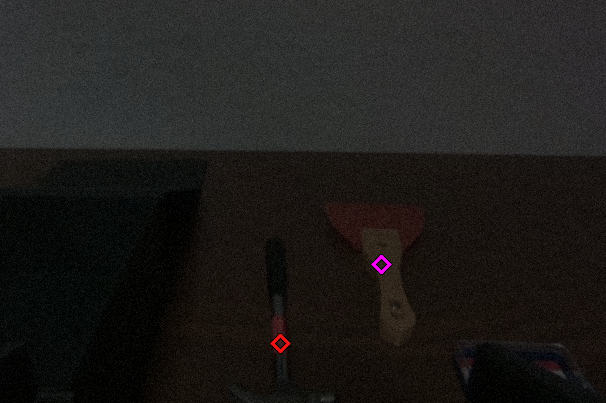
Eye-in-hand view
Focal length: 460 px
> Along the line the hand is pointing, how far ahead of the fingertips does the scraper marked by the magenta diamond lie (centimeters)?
24.9 centimeters
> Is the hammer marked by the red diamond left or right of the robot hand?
right
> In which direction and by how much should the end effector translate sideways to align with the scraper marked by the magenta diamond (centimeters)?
right: 10.7 centimeters
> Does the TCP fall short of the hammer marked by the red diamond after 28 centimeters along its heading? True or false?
false
